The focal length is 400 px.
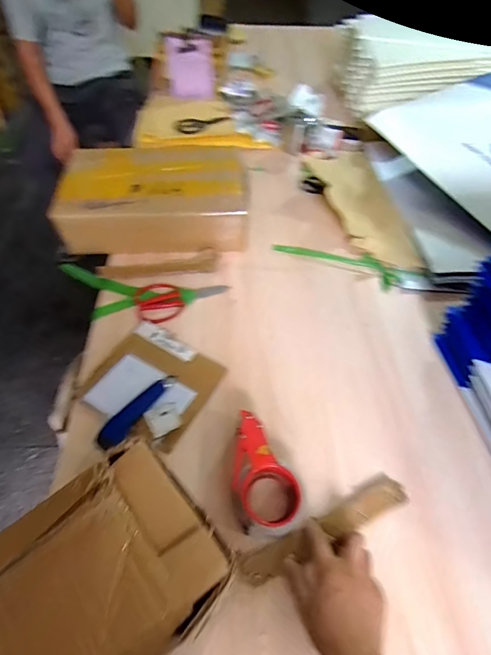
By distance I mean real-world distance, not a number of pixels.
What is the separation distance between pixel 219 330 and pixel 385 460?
35.5 cm

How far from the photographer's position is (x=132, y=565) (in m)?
0.311

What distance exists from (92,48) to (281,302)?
53.99 inches

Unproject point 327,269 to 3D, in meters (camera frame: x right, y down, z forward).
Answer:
(0.176, -0.123, 0.853)

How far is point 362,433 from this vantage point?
0.632 m

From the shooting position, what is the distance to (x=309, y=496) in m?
0.570

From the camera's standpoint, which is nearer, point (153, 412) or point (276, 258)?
point (153, 412)

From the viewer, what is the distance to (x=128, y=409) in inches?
24.20

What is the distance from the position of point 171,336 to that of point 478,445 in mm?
539

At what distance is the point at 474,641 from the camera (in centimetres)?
49.0

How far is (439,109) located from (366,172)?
225 millimetres

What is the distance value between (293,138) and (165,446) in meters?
0.906

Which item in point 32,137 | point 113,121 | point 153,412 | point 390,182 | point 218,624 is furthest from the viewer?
point 32,137

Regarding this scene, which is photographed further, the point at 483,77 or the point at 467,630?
the point at 483,77

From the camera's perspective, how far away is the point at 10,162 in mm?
2011

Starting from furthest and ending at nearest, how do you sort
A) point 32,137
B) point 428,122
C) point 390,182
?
point 32,137, point 390,182, point 428,122

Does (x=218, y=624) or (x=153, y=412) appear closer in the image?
(x=218, y=624)

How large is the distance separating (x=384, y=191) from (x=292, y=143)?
0.947ft

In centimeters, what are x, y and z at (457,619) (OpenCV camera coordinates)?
(26.8, 37.0, 50.4)

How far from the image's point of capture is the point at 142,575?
309 mm

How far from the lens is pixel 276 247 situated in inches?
35.70

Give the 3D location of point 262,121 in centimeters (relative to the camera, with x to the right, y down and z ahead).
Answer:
(5.0, -59.5, 115.2)

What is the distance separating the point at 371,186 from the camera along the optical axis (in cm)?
108.1
